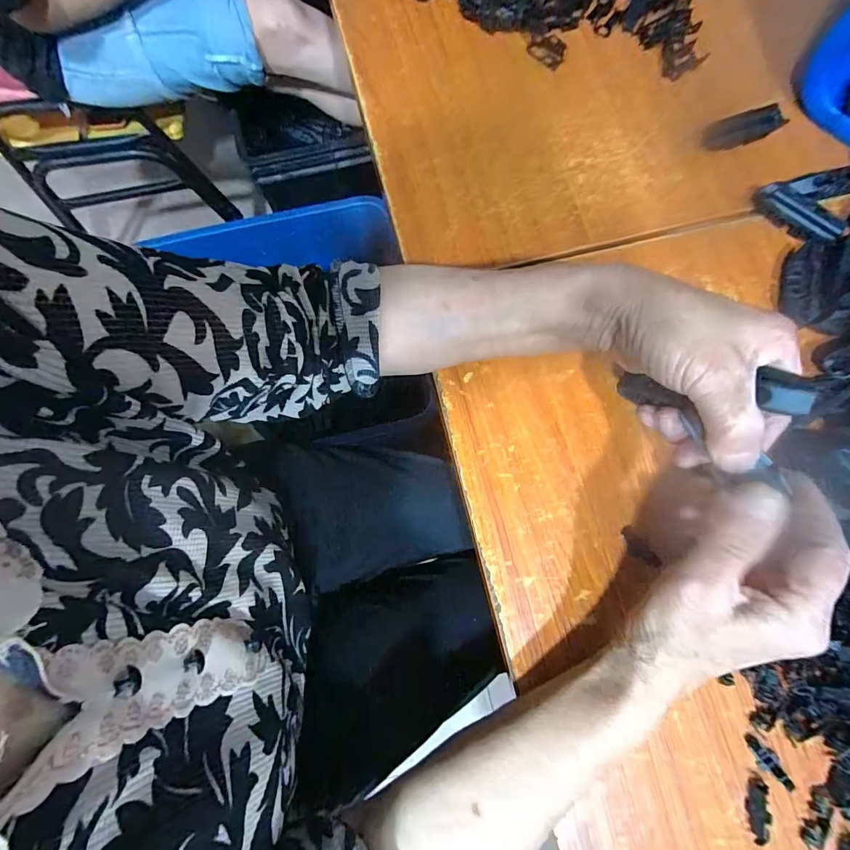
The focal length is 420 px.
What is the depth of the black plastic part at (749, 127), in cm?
37.5
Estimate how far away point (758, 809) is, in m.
0.262
